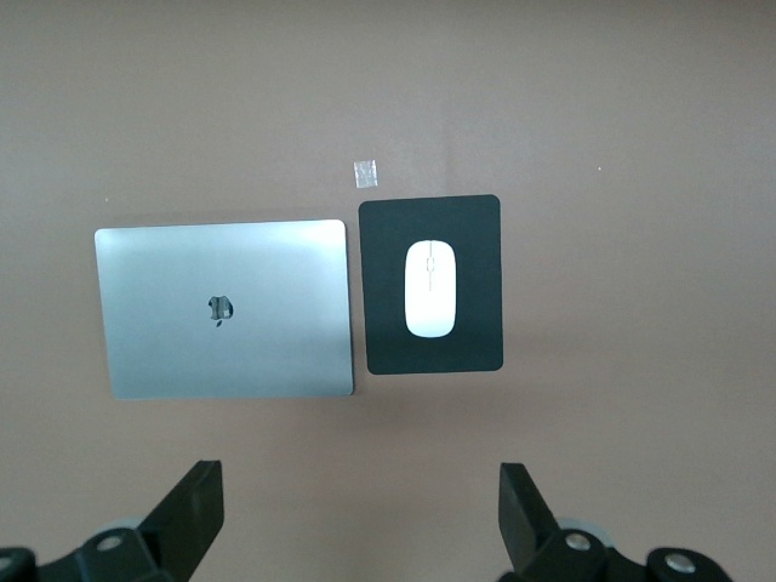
As shown by the wrist cam, the gripper reaches the silver laptop in aim by moving up.
The mouse lies ahead of the gripper tips, along the gripper axis, by 394 millimetres.
The remaining forward travel before the fingers are even with the silver laptop is 400 millimetres.
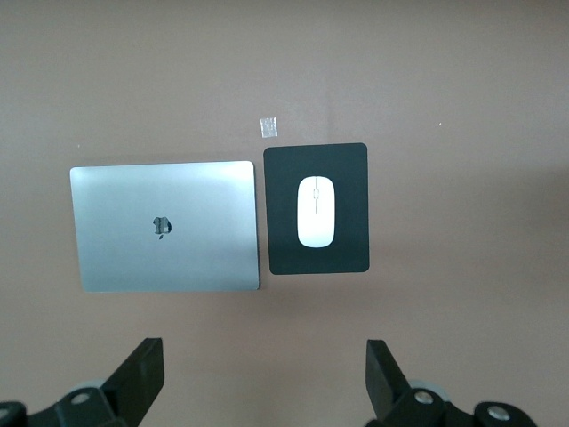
As shown by the wrist cam, the gripper reaches the silver laptop in aim by moving up.
The silver laptop lies ahead of the gripper tips, along the gripper axis, by 400 millimetres.
The remaining forward travel before the fingers are even with the white mouse is 394 millimetres.
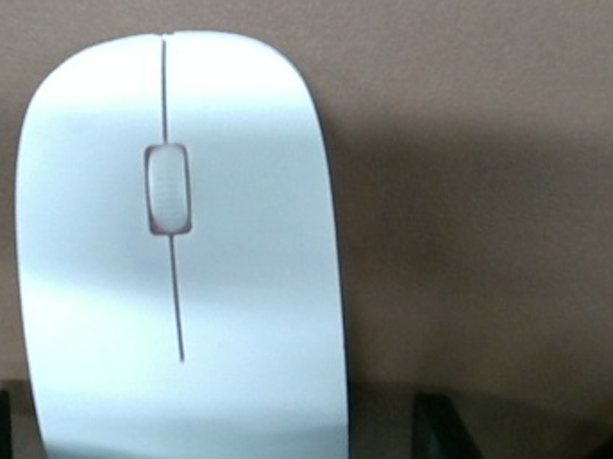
As shown by the wrist cam, the gripper reaches the mouse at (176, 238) in aim by moving up.
